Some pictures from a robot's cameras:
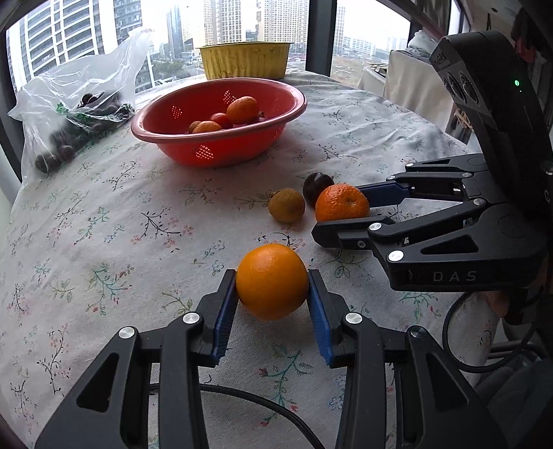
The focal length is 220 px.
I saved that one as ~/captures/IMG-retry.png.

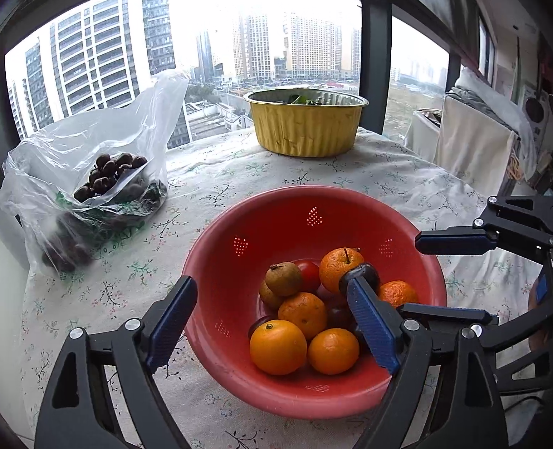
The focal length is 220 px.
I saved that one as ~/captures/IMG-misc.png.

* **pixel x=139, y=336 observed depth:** 6.3cm.
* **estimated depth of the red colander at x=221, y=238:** 18.0cm.
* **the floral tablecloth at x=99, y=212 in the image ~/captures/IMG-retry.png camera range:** 17.3cm.
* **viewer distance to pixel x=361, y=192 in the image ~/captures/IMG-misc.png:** 29.8cm.
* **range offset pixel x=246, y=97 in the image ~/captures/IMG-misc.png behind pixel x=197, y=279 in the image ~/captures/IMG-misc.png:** 21.6cm.
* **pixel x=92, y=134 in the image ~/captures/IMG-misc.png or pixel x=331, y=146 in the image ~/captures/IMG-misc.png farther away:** Pixel x=331, y=146 in the image ~/captures/IMG-misc.png.
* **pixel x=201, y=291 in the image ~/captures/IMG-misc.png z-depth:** 14.2cm.
